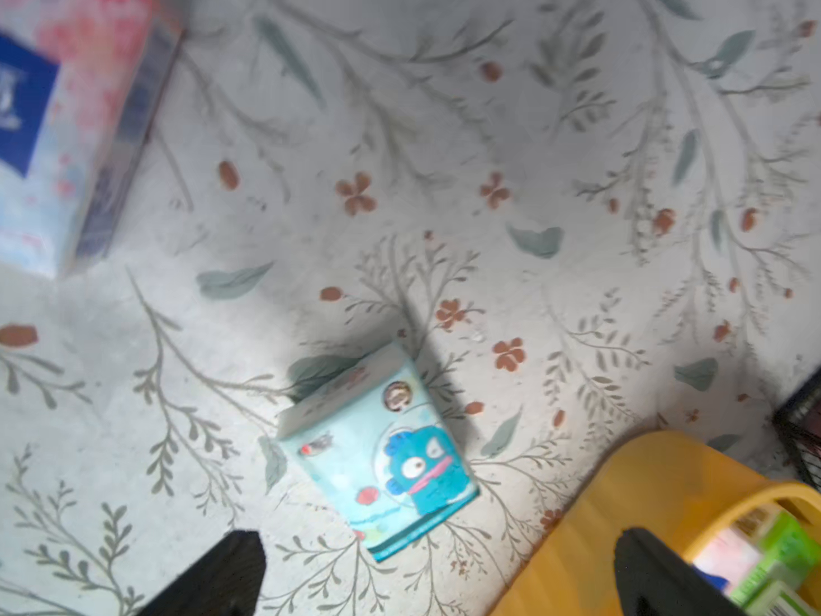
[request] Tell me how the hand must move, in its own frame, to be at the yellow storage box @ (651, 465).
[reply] 4.3 in to the right, 1.9 in down, 3.0 in forward
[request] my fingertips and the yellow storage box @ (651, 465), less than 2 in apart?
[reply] no
